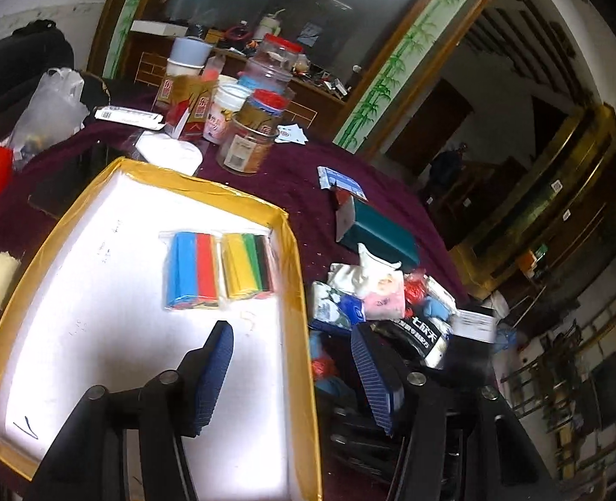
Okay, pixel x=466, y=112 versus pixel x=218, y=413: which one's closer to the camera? Pixel x=218, y=413.
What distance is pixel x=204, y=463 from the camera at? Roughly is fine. 13cm.
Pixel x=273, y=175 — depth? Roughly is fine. 46cm.
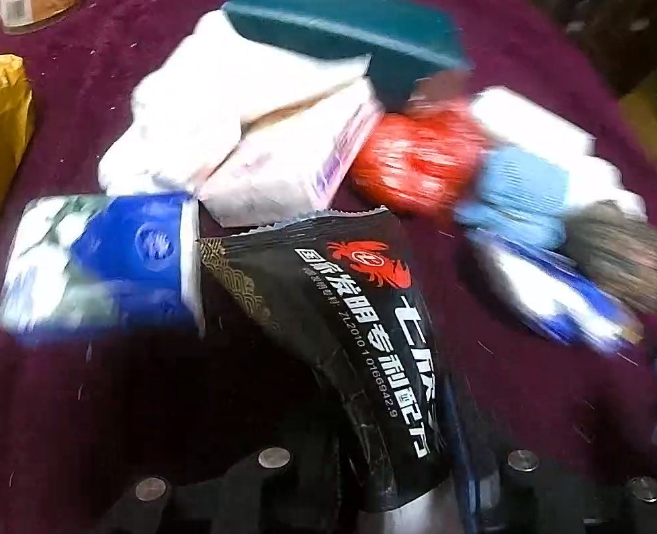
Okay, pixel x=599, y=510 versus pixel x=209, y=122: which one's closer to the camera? Pixel x=599, y=510.
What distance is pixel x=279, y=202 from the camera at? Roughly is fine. 15cm.
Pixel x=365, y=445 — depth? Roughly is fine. 8cm.
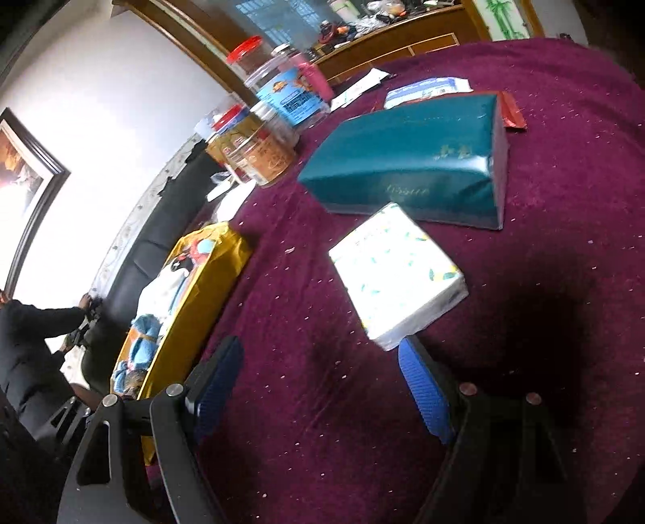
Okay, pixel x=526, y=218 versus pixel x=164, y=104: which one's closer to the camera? Pixel x=526, y=218.
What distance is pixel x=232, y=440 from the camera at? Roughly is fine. 15cm.
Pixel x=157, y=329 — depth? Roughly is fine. 26cm.
